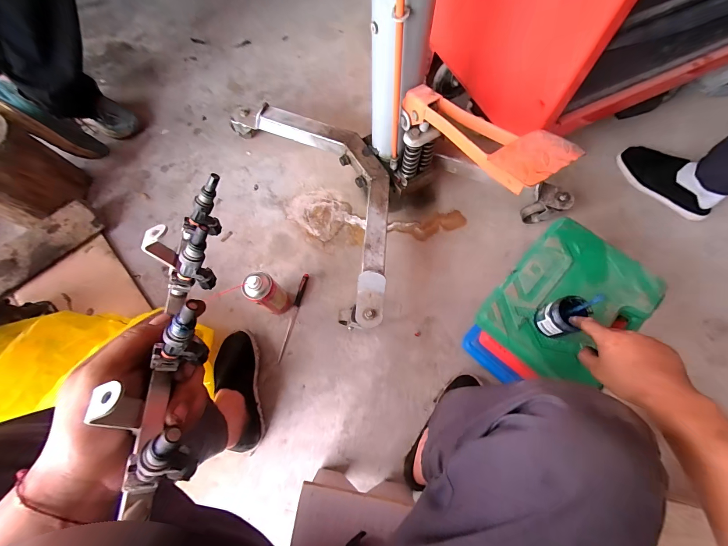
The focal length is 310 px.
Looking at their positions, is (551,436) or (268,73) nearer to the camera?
(551,436)

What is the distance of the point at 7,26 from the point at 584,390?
4.261ft

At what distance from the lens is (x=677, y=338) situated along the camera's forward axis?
738 mm

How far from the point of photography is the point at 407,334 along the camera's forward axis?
2.516 feet

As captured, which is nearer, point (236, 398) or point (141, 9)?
point (236, 398)

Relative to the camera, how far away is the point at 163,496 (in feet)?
1.16

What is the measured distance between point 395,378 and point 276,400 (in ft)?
0.93

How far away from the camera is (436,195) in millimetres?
887

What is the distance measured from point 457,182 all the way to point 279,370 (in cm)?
69.5

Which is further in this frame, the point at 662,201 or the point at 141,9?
the point at 141,9

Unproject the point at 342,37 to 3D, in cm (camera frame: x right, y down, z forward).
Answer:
(-7.9, -85.3, 112.5)

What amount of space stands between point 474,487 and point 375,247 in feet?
1.60

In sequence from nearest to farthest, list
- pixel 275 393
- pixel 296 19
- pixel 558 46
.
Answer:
pixel 558 46, pixel 275 393, pixel 296 19

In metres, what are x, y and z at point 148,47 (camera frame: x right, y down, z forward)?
(-0.808, -0.847, 1.165)

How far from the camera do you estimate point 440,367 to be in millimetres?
733

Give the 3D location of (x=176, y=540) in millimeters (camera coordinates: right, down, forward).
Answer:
(-178, 254, 294)

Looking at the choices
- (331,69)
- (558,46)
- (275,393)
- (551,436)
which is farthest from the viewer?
(331,69)

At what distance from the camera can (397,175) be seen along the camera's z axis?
76.7 cm

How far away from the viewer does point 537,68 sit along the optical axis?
59.7cm

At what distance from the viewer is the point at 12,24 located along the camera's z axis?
0.71 m

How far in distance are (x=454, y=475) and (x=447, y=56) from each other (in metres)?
0.95

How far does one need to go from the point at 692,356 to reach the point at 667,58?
2.169 ft

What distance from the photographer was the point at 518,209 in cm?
84.8
